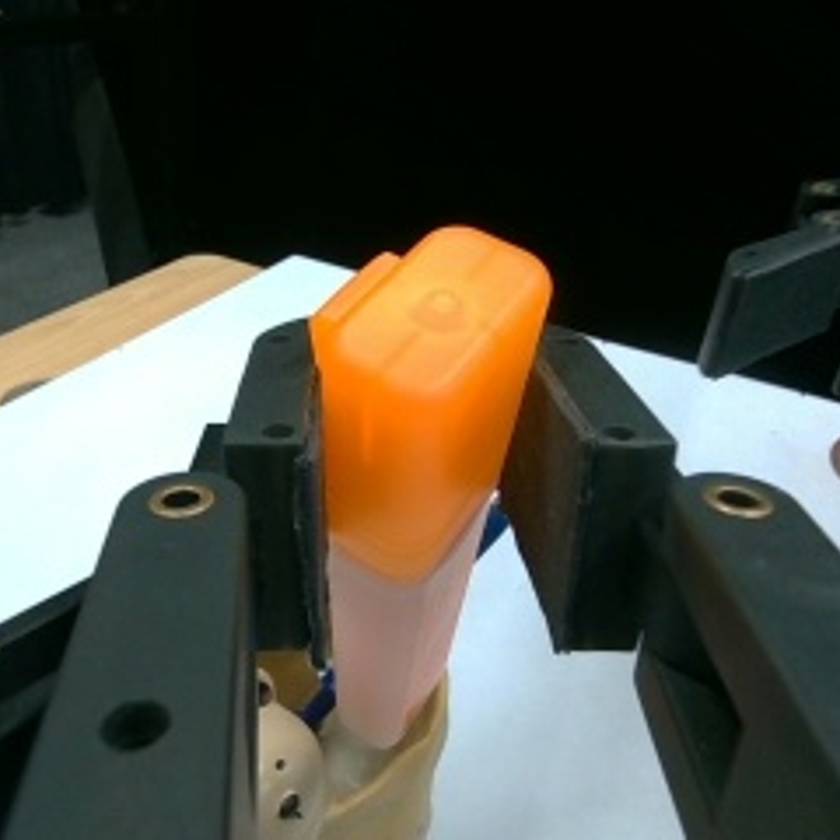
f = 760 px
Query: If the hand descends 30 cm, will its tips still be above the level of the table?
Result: Nope.
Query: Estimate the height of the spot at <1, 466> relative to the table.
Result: Around 0.0 cm.
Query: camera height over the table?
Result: Around 22.3 cm.
